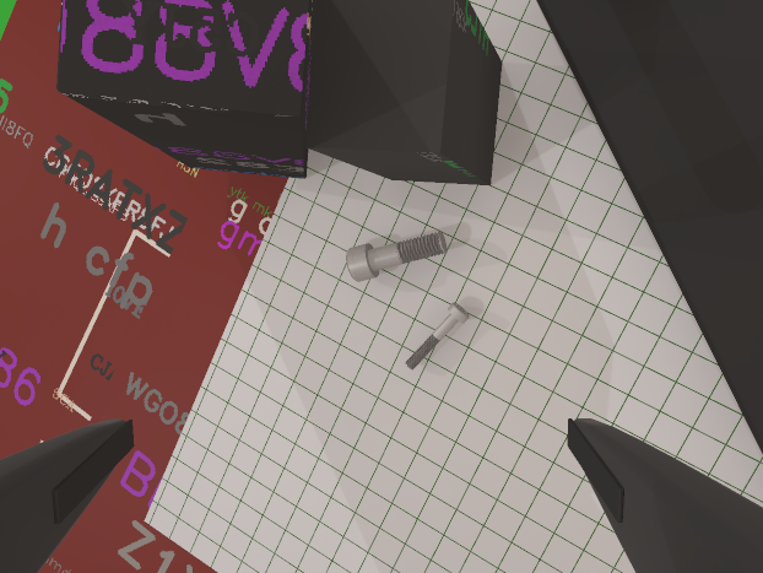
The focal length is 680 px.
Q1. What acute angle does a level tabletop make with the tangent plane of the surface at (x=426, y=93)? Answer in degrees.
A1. Approx. 0 degrees

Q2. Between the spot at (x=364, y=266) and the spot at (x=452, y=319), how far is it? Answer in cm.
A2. Approx. 3.5 centimeters

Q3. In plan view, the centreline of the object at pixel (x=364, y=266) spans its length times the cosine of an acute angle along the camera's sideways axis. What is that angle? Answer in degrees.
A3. Approx. 14 degrees

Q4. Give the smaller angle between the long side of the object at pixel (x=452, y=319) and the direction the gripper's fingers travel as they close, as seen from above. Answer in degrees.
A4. Approx. 47 degrees

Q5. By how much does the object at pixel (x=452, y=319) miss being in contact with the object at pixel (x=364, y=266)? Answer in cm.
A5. Approx. 1.7 centimeters

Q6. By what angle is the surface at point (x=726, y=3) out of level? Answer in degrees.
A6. Approx. 0 degrees

